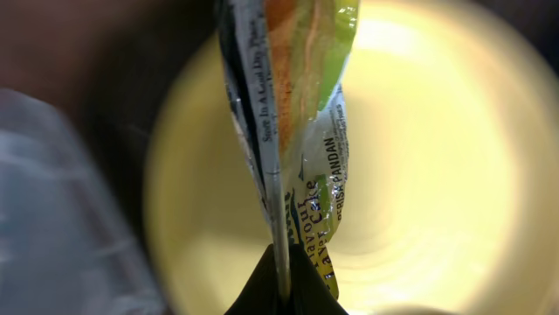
<question>what depth is the surface at (71, 299) at</question>
<answer>It's about 5.9 in away.</answer>
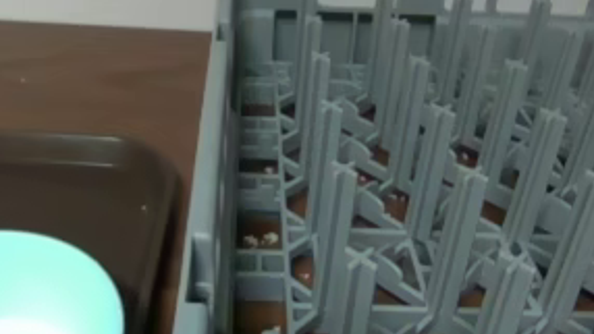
<question>what depth is the surface at (403, 140) at</question>
<answer>It's about 15.6 in away.</answer>
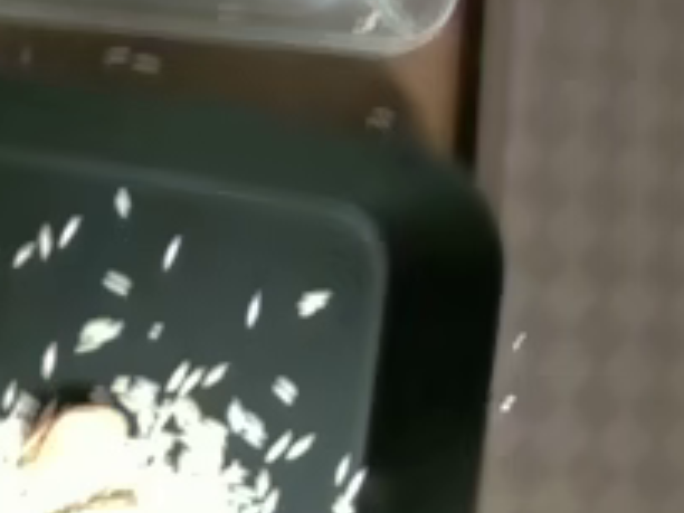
<question>what depth is the surface at (239, 155) at</question>
<answer>It's about 9.8 in away.</answer>
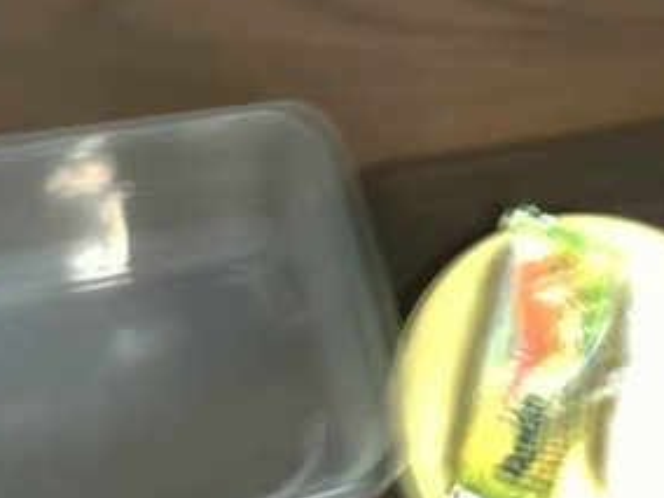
<question>what depth is the surface at (120, 10) at</question>
<answer>It's about 15.7 in away.</answer>
